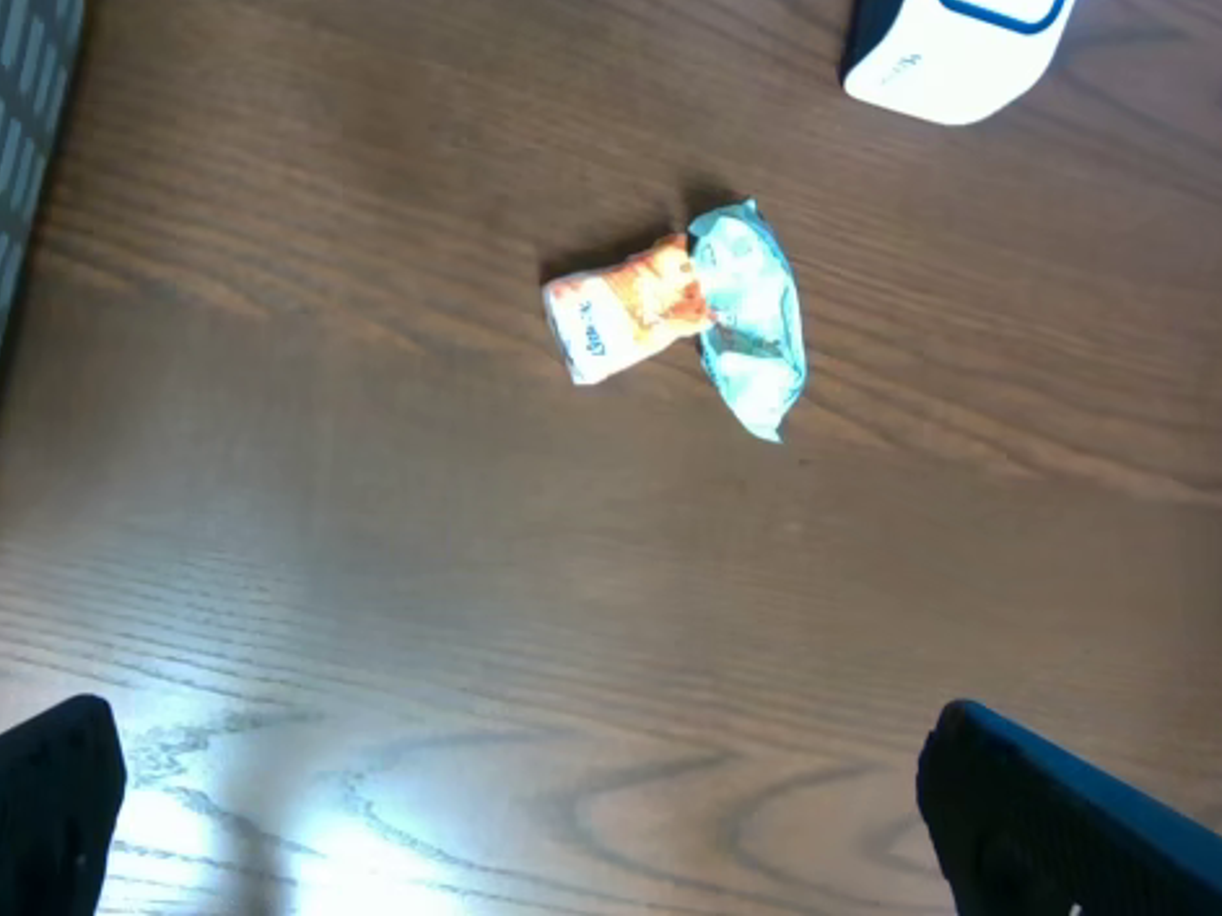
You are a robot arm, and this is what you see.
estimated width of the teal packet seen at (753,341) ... 0.040m.
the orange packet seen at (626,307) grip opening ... 0.044m.
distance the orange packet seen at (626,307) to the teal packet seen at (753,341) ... 0.067m.
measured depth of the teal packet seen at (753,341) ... 0.412m.
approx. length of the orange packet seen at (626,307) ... 0.072m.
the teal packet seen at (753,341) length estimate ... 0.118m.
